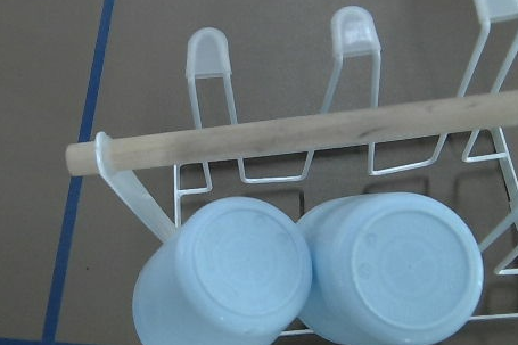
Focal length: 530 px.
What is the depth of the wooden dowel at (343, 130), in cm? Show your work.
Actual size ≈ 1.3 cm
Opposite edges: (341, 112), (345, 146)
Size in the image = √((345 - 341)² + (146 - 112)²) = 34 px
Depth = focal length × actual size / size in the image = 530 × 1.3 / 34 = 20.3 cm
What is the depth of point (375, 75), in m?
0.393
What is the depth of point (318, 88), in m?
0.402
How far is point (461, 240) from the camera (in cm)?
19.4
